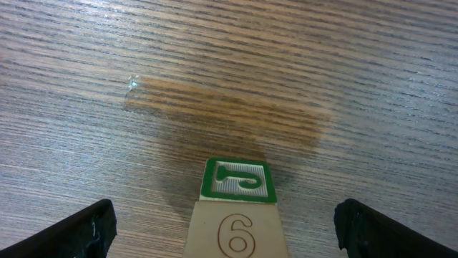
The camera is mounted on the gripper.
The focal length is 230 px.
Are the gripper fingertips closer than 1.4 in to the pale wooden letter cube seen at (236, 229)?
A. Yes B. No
A.
